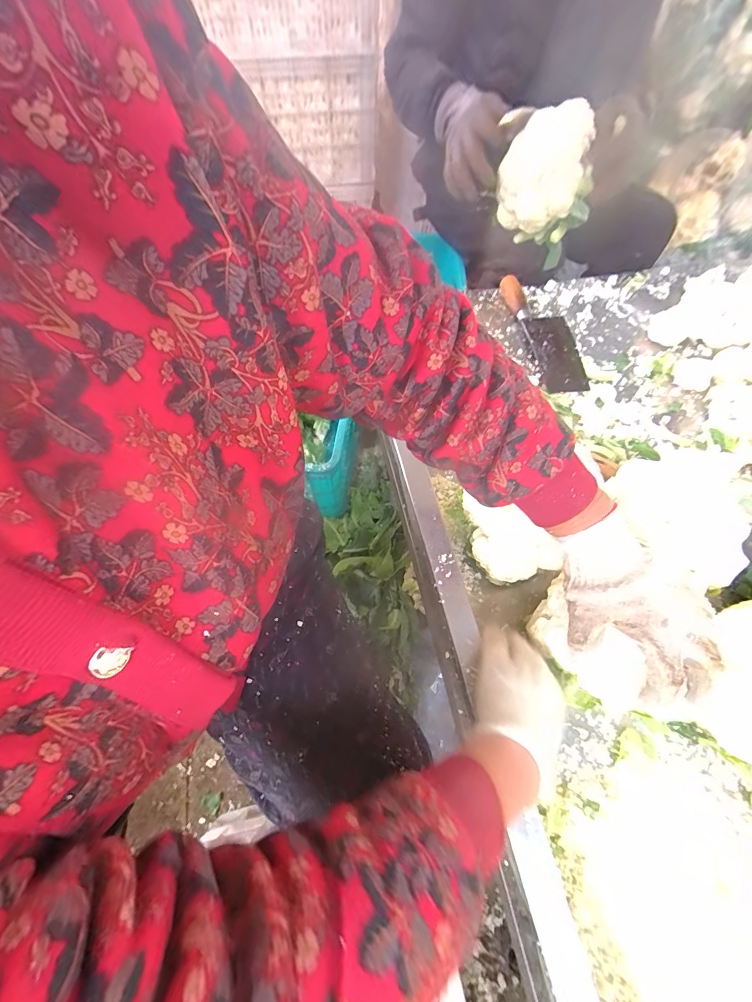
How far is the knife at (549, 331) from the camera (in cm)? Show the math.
Opposite edges: (512, 275), (567, 393)
Physical span across the view ~ 23.6 cm
Span in pixels = sqrt((567 - 512)**2 + (393 - 275)**2) = 130 px
Focal length ~ 380 px
Depth = focal length * physical span / span in pixels = 380 * 23.6 / 130 = 69.0 cm
